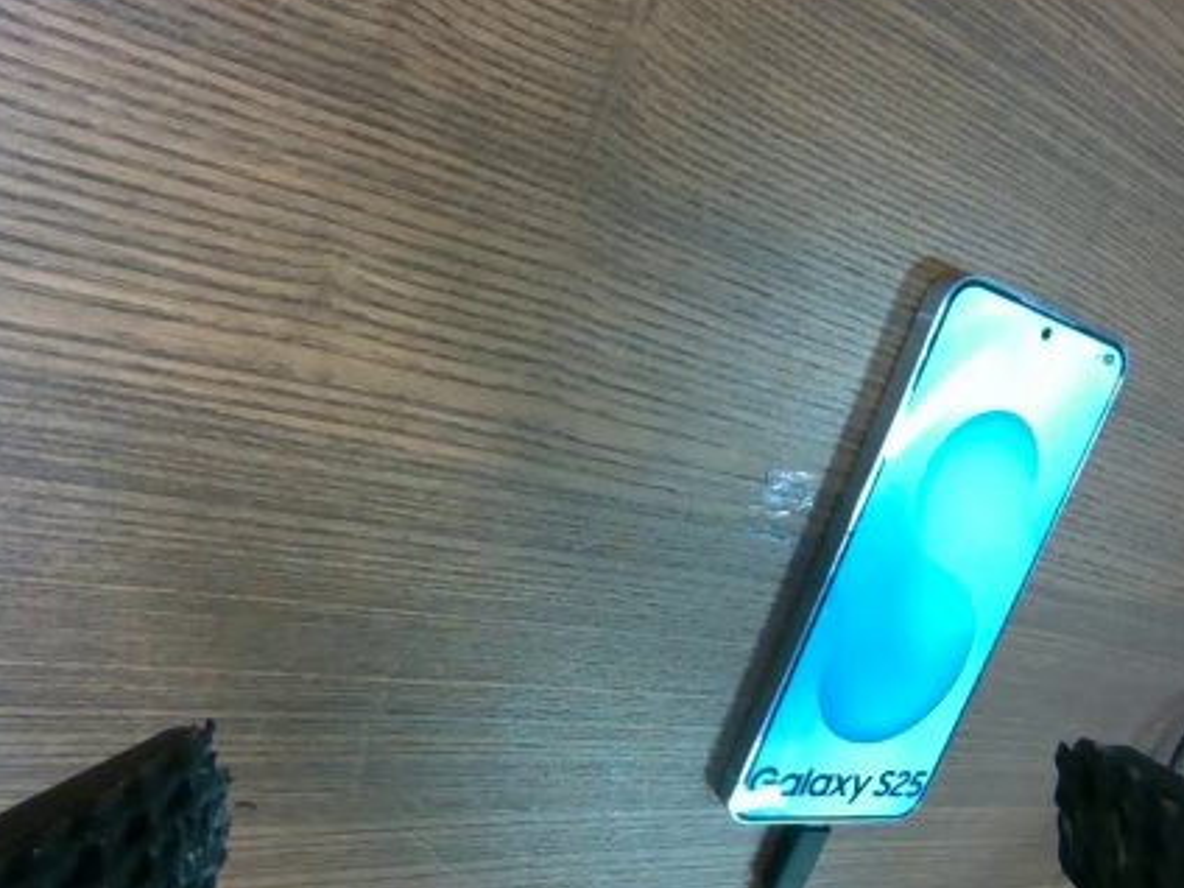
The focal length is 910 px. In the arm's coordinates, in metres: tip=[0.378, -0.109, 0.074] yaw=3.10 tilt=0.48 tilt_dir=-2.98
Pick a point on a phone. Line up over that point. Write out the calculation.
Phone: at (1009, 375)
Spot straight below the gripper: (438, 491)
Offset right in the picture ≈ 0.135 m
Offset up in the picture ≈ 0.010 m
Picture right, in the arm's axes = (cos(yaw), sin(yaw)) = (cos(3.10), sin(3.10)) = (-0.999, 0.042)
Picture up, in the arm's axes = (-sin(yaw), cos(yaw)) = (-0.042, -0.999)
Move = offset right * picture right + offset up * picture up = 0.135 * (-0.999, 0.042) + 0.010 * (-0.042, -0.999) = (-0.135, -0.004) m
New position = tip + move = (0.378, -0.109) + (-0.135, -0.004) = (0.243, -0.113) m
Length of the move = sqrt((-0.135)^2 + (-0.004)^2) = 0.135 m
Lined up before moving (within 0.02 m)? 0.135 >= 0.02, so no
